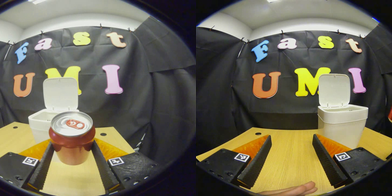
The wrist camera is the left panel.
1. How far does the white bin at pixel x=42, y=125 lie from the point of view of this shot (cm)? Leave out the unit.
24.8
2. How far does the spot at x=0, y=111 lie from the point of view of this shot (cm)? Leave out the unit.
53.5
3. How far does the red pop can at pixel x=71, y=140 lie from the point of view of this shot (cm)? Leave out the unit.
8.5
4. How far does the spot at x=110, y=150 lie from the point of view of this shot (cm)? Leave out the unit.
9.4
5. How far does the spot at x=114, y=121 lie from the point of view of this shot (cm)? Leave out the unit.
82.2
6. How far does the spot at x=72, y=144 lie from the point of view of this shot (cm)? Leave out the unit.
8.4
7. the depth at the spot at x=6, y=115 (cm)? Leave out the unit.
61.0
8. How far off is the red pop can at pixel x=71, y=140 from the white bin at pixel x=42, y=125 (cm)? Leave out the unit.
24.0
